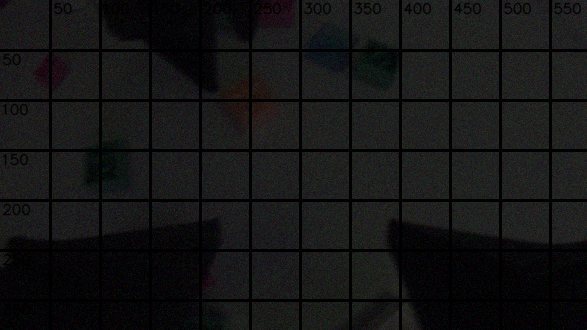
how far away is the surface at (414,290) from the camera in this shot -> 0.087 m
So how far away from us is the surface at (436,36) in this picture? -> 0.251 m
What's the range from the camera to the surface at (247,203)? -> 0.187 m
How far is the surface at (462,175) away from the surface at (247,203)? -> 0.167 m
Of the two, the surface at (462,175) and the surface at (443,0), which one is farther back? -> The surface at (443,0)
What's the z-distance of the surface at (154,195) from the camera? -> 0.185 m
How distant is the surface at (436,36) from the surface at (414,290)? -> 0.266 m
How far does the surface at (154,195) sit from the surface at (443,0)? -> 0.379 m
